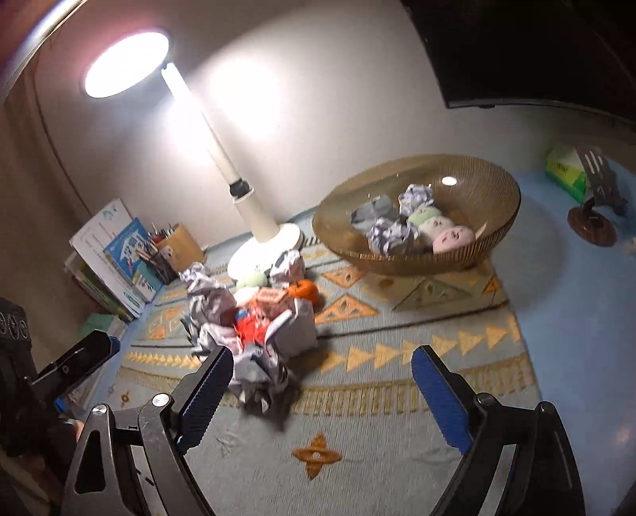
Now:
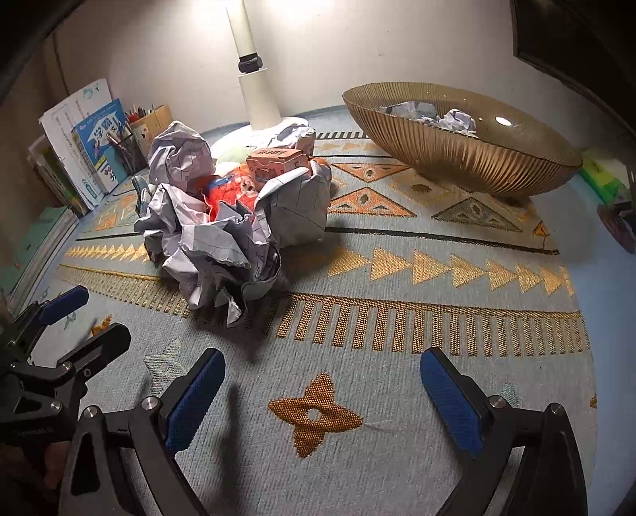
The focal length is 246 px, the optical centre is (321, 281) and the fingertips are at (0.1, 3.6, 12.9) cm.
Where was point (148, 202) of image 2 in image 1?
[197, 337]
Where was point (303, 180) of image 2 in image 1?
[290, 320]
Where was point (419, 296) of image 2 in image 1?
[378, 377]
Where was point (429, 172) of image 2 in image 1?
[389, 272]
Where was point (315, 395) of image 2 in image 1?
[316, 444]
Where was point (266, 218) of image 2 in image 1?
[274, 348]
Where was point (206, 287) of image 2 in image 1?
[248, 393]
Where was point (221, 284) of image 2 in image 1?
[255, 390]
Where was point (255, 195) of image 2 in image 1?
[266, 325]
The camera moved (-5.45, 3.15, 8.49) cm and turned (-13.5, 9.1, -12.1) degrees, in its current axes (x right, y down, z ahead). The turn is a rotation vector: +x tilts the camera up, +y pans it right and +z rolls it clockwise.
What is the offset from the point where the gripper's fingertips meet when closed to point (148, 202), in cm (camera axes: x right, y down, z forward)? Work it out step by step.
In image 1: (197, 337)
Lens distortion: too large to triangulate
Depth by eye: about 15.6 cm
Right of the camera: about -14.0 cm
Down from the camera: about -6.5 cm
Offset = (right, down, depth) - fingertips = (-14.0, -6.5, 15.6) - (0.1, 3.6, 12.9) = (-14.1, -10.1, 2.7) cm
Is that point where the fingertips would close? no
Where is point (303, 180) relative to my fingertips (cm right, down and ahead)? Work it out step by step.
In image 1: (290, 320)
Lens distortion: too large to triangulate
Depth by eye: about 13.1 cm
Right of the camera: about -1.0 cm
Down from the camera: about -5.8 cm
Offset = (right, down, depth) - fingertips = (-1.0, -5.8, 13.1) - (0.1, 3.6, 12.9) = (-1.1, -9.4, 0.2) cm
Is that point where the fingertips would close? no
